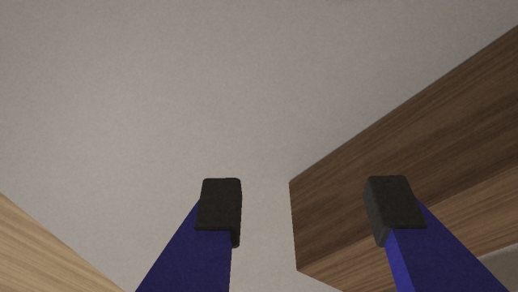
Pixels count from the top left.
Sideways distance, fingertips to the block? No need to be exact. Spell it out.

Five centimetres right

After going 3 centimetres forward, am I still short of the point at (14, 220)? Write 1 for yes and 0 for no.

1

How far in front of the end effector tip, along its axis, is the point at (168, 216)? No need to be exact. Spell it out.

Five centimetres

The point at (14, 220) is on the left or the right of the end effector?

Left

Is the point at (456, 113) less than 9 centimetres from the gripper's fingertips? Write 1 for yes and 0 for no.

1

Must the end effector translate rightward to align with the point at (168, 216)? Write 1 for yes and 0 for no.

0

